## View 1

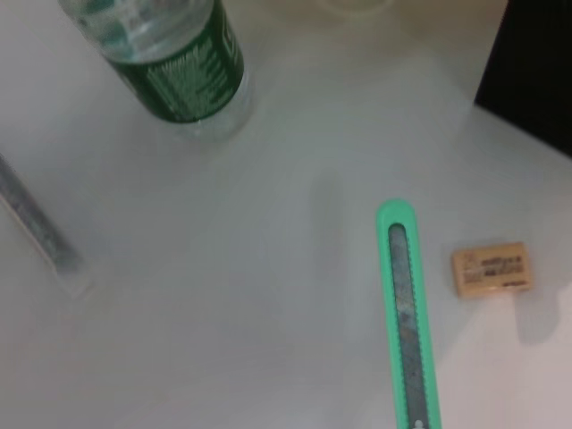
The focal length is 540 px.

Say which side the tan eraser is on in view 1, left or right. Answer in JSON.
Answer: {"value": "right"}
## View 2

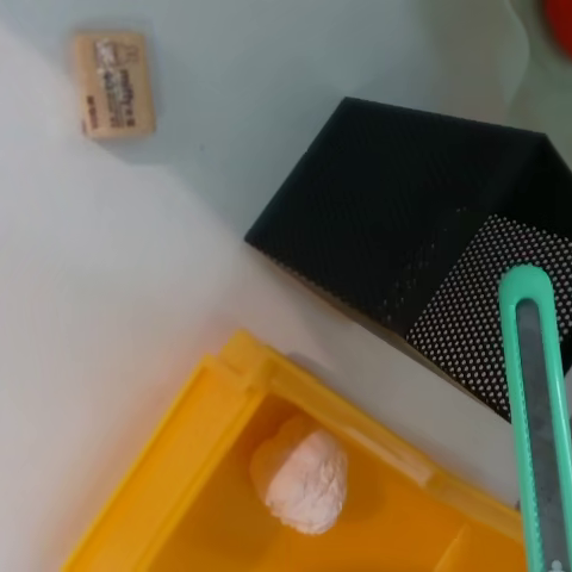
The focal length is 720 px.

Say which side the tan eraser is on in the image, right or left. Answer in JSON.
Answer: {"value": "left"}
